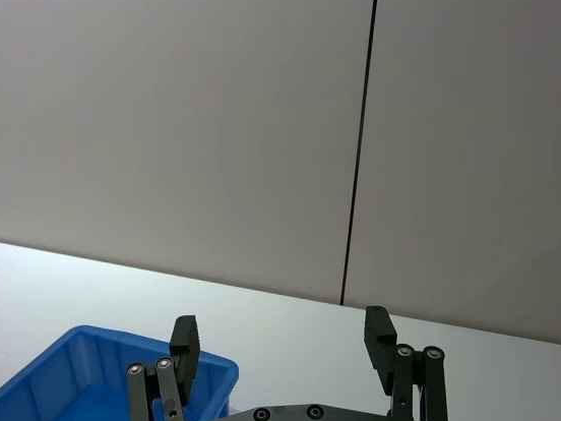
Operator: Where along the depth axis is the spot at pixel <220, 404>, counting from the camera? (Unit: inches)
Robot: About 12.3 in
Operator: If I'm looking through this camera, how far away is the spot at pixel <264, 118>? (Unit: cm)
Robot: About 51.4 cm
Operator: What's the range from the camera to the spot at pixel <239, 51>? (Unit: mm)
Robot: About 493 mm
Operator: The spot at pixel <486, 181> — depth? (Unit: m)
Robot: About 0.471 m
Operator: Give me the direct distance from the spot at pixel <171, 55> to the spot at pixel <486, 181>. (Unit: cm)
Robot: About 41.7 cm
